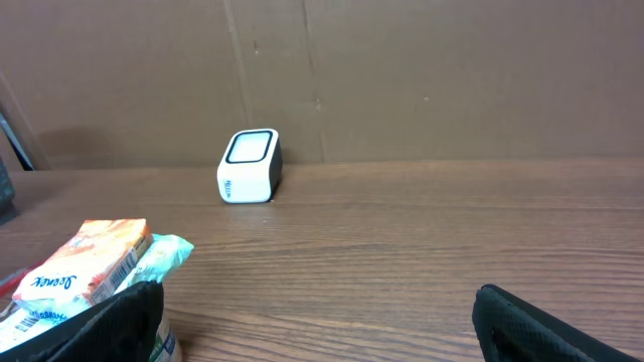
If I rotate the picture 90 degrees clockwise, is the gripper above or below the barcode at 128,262? below
To reach the barcode from the image centre, should the gripper move towards or away from the image's right edge? away from
Suppose the packet at 76,280 stays put and the gripper edges left from the camera's view. Does the gap between them shrink? yes
